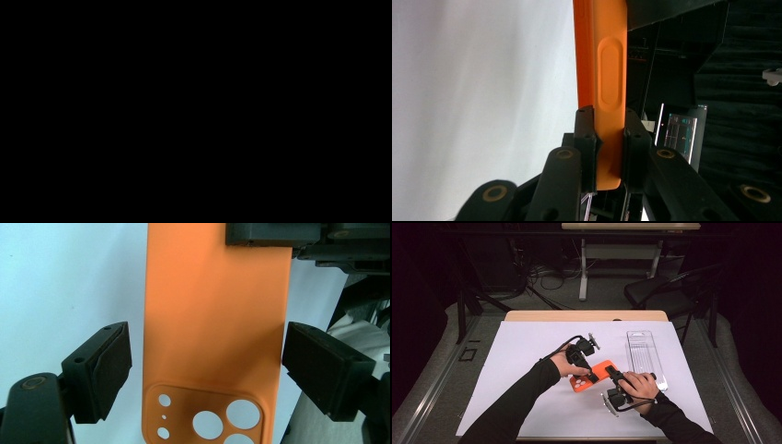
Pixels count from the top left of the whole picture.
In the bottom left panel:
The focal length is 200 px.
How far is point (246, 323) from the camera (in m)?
0.100
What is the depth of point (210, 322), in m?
0.101
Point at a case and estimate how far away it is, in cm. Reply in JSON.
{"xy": [216, 324], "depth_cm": 10.1}
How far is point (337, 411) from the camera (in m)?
0.061
